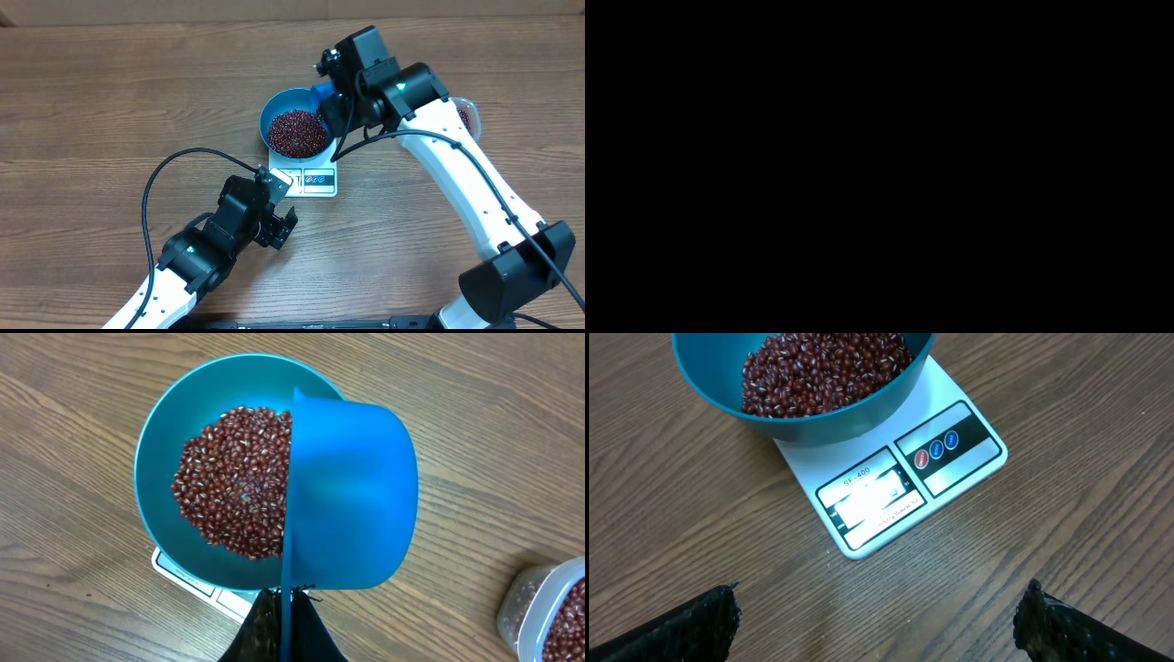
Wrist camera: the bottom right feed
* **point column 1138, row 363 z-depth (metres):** 0.263
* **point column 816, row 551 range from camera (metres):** 0.235
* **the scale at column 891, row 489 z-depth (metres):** 0.228
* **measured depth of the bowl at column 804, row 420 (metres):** 0.154
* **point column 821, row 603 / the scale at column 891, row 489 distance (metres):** 0.101
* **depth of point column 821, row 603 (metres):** 0.223
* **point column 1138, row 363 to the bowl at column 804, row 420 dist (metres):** 0.301
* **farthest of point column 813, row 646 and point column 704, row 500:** point column 704, row 500
